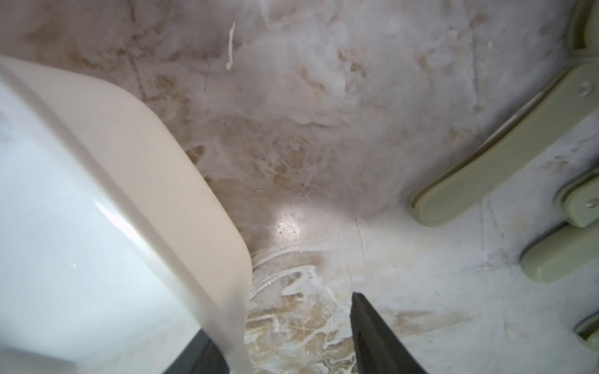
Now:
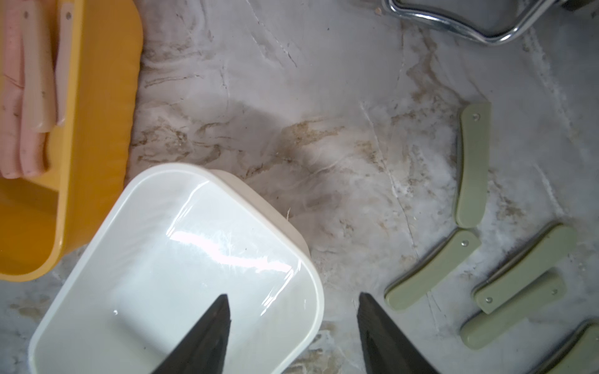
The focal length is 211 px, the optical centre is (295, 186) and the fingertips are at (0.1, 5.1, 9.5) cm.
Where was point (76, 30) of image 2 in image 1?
out of view
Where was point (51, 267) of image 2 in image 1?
out of view
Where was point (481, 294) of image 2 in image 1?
[577, 195]
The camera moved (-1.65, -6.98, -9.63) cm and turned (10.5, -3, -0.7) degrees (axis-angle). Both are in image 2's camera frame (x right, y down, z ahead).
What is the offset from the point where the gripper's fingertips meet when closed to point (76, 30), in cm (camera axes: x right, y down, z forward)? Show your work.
Match in image 1: out of view, so can't triangulate
Depth ≈ 12.7 cm
Right of the camera ≈ -13.3 cm
Down from the camera ≈ -8.8 cm
From the fingertips = (right, down, depth) − fingertips = (-13.3, -8.8, 12.7) − (0.1, 5.1, 9.5) = (-13.4, -13.9, 3.2) cm
Between the fingers? no
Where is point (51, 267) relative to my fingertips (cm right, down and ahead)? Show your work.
Match in image 1: out of view, so can't triangulate
Depth ≈ 15.7 cm
Right of the camera ≈ -18.3 cm
Down from the camera ≈ 5.7 cm
From the fingertips = (right, down, depth) − fingertips = (-18.3, 5.7, 15.7) − (0.1, 5.1, 9.5) = (-18.4, 0.6, 6.2) cm
Between the fingers? no
